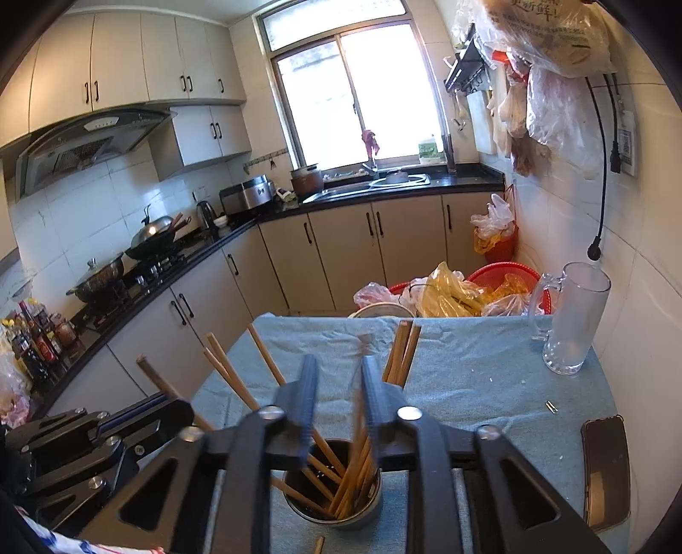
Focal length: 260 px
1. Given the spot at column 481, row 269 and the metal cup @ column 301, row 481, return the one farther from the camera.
The spot at column 481, row 269
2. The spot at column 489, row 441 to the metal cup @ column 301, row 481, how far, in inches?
Roughly 7.5 inches
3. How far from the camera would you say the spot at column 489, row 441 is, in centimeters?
Roughly 6.0 centimeters
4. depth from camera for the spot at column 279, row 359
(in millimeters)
Roughly 464 millimeters
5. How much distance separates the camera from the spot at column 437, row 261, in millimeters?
Roughly 1336 millimeters
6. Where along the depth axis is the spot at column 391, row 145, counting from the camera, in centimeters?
Roughly 161.5 centimeters
